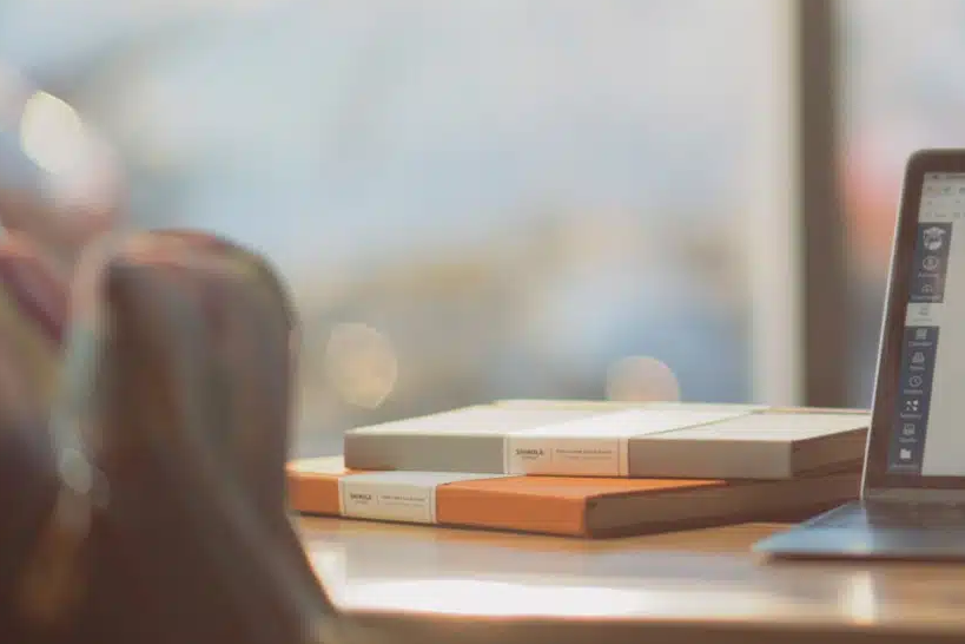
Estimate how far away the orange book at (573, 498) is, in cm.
262.3
